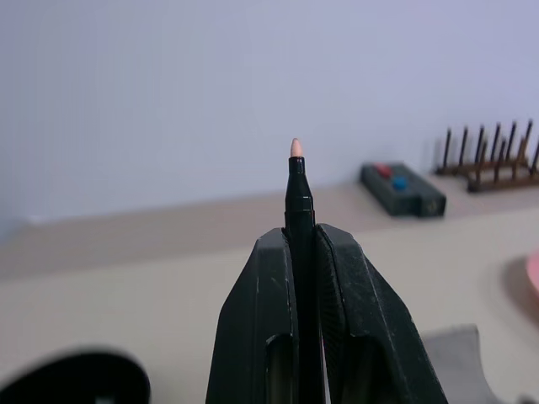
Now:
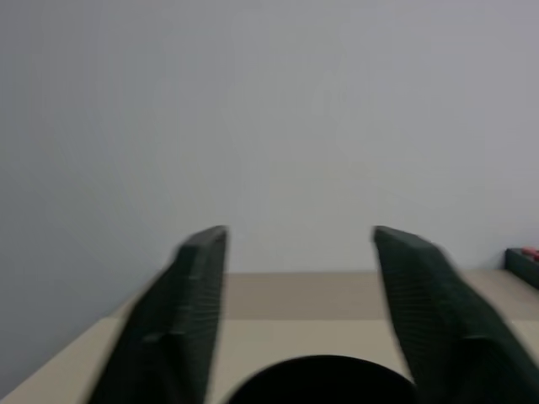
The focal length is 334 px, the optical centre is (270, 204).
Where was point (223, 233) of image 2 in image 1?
on the gripper
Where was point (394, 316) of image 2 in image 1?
on the gripper
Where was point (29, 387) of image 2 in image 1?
out of view
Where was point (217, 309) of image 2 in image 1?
on the gripper
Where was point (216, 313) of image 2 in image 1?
on the gripper
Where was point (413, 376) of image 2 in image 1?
on the gripper
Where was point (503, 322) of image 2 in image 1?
on the gripper
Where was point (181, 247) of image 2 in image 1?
on the gripper
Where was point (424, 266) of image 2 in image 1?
on the gripper
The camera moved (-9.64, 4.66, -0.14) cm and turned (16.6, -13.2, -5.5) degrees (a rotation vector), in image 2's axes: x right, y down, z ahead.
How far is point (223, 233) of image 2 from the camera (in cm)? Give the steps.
Match in image 1: it moves with the camera, so can't triangulate
Depth ≈ 9.7 cm
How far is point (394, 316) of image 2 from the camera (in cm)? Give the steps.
Match in image 1: it moves with the camera, so can't triangulate
Depth ≈ 8.8 cm
